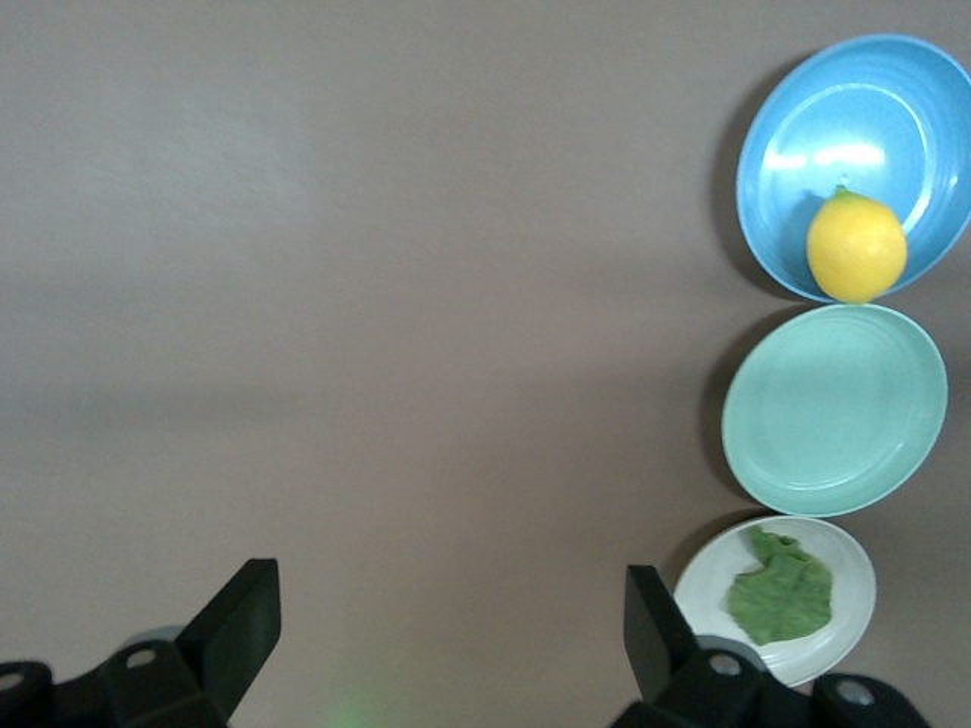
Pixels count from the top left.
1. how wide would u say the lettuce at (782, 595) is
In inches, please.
Just about 4.0 in.
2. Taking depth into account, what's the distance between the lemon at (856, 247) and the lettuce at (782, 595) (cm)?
Close to 32.8 cm.
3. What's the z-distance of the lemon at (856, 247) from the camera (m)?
Roughly 0.429 m.
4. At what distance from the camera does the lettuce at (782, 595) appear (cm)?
Looks like 55.4 cm.
